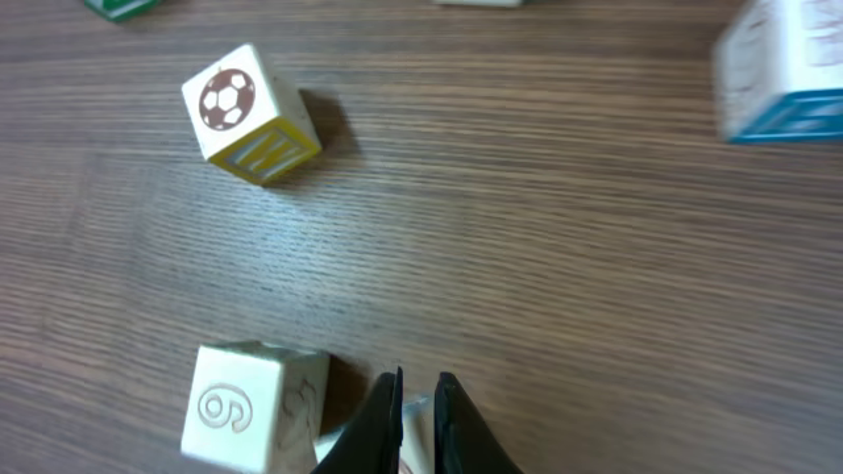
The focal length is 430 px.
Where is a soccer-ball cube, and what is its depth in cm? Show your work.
Position in the image: (250, 112)
Edges: (214, 63), (281, 174)
Span in the image = √((281 − 214)² + (174 − 63)²) = 130 px
Real span ≈ 4.2 cm
Distance = focal length × real span / span in the image = 430 × 4.2 / 130 = 13.9 cm
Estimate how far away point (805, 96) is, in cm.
9.7
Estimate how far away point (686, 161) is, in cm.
12.7
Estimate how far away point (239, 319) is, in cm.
15.5
